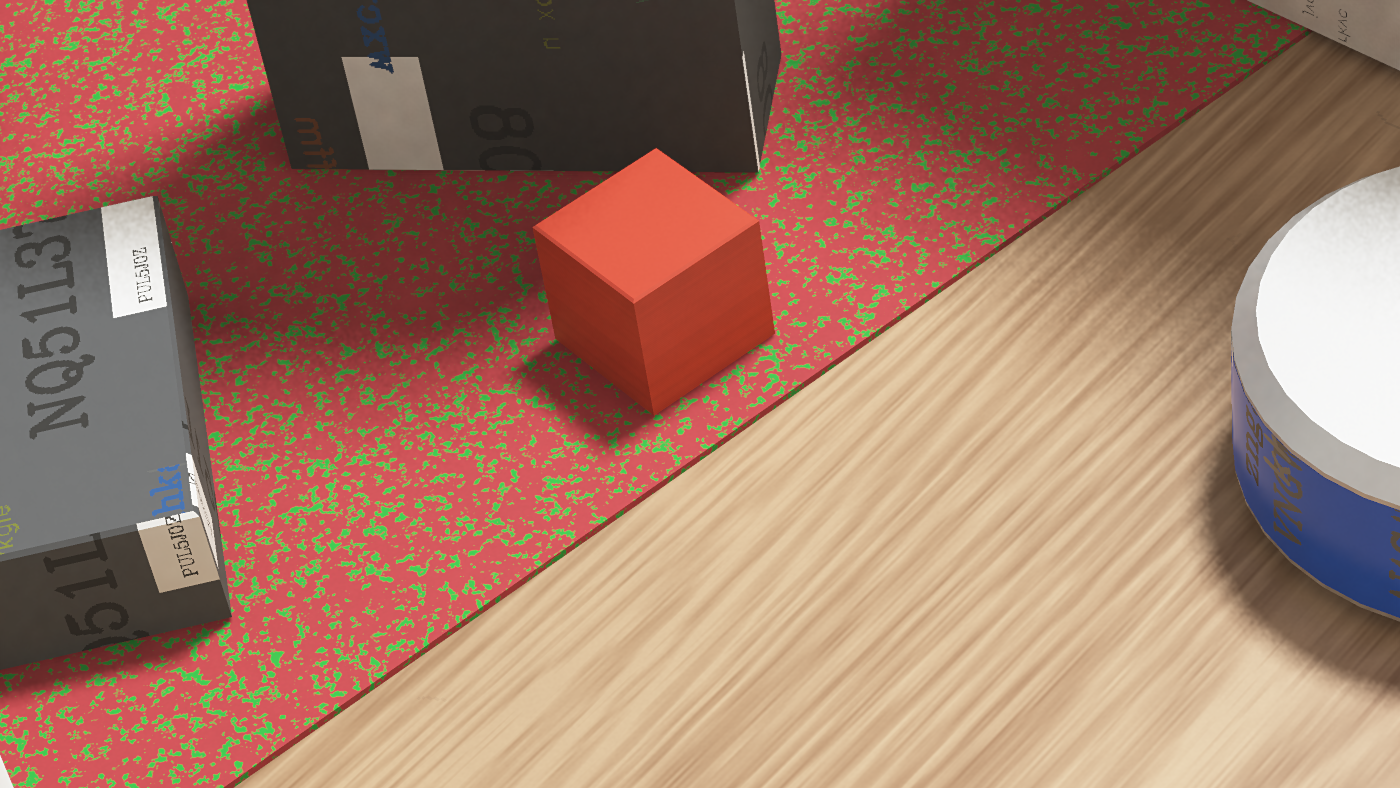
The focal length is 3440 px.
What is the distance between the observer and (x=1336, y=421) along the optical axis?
0.542m

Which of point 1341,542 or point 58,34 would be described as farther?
point 58,34

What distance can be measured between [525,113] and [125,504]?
12.2 centimetres

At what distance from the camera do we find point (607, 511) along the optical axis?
59.3cm

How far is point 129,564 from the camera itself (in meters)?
0.572

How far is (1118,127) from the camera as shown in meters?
0.648

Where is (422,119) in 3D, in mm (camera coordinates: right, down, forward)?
(-53, -52, 653)

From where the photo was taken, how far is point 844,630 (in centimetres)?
57.0

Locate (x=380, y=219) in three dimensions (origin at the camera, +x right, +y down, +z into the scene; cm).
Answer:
(-6.1, -3.3, 65.5)

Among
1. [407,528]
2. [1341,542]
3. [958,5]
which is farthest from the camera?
[958,5]

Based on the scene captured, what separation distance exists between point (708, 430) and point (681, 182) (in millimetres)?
44

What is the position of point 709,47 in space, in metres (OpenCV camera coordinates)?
(0.002, -0.063, 0.630)

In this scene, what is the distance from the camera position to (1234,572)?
0.569 meters

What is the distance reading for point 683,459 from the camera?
60.0cm

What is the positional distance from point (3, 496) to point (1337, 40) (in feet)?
0.872

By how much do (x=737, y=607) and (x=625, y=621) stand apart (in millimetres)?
19

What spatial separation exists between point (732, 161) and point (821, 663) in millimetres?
122

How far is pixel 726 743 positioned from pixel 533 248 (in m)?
0.126

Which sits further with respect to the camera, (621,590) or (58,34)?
(58,34)

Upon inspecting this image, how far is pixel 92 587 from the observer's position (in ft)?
1.882

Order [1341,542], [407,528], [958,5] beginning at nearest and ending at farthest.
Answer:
1. [1341,542]
2. [407,528]
3. [958,5]

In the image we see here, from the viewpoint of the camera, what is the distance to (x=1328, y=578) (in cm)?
55.6
